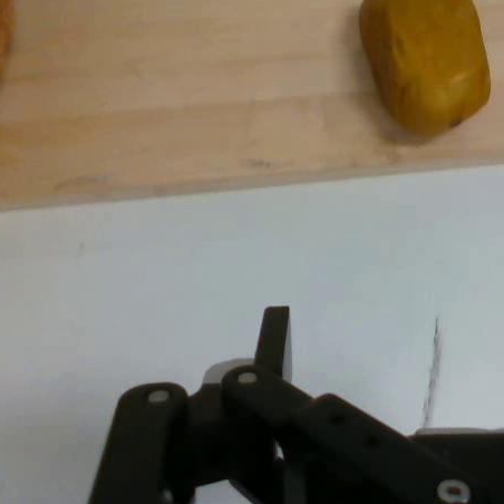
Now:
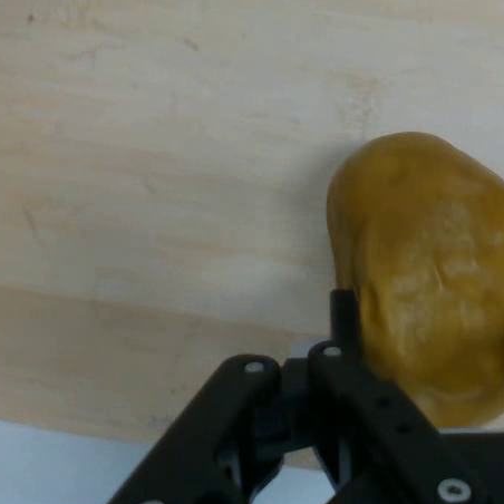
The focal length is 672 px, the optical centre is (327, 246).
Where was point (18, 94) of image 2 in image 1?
[108, 5]
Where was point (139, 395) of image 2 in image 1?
[230, 151]
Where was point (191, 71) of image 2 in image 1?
out of view
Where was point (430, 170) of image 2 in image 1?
out of view
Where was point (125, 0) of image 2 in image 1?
out of view
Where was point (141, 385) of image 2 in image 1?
[229, 145]
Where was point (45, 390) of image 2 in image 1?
[172, 161]
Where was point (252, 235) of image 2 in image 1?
[270, 52]
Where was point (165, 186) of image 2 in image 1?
[211, 36]
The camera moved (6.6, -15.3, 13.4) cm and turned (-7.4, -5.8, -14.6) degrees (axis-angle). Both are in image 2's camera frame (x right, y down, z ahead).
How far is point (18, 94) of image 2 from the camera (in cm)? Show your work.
In image 1: (108, 5)
Lens distortion: small
With the camera's turn undone = (108, 5) rotated by (7.4, 5.8, 14.6) degrees = (250, -132)
Shift in x = 250 - 18 = 232 px
Pixels from centre = 250 - 327 = -77 px
Depth = (focal length · move right - pixels from centre · move ahead) / shift = (672 · 6.6 - (-77) · 13.4) / 232 = (4435.2 - (-1031.8)) / 232 = 5467 / 232 = 23.6 cm
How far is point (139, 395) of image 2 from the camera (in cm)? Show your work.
In image 1: (230, 151)
Lens distortion: small
With the camera's turn undone = (230, 151) rotated by (7.4, 5.8, 14.6) degrees = (335, 49)
Shift in y = 49 - 395 = -346 px
Pixels from centre = 49 - 246 = -197 px
Depth = (focal length · move down - pixels from centre · move ahead) / shift = (672 · (-15.3) - (-197) · 13.4) / (-346) = (-10281.6 - (-2639.8)) / (-346) = -7641.8 / (-346) = 22.1 cm
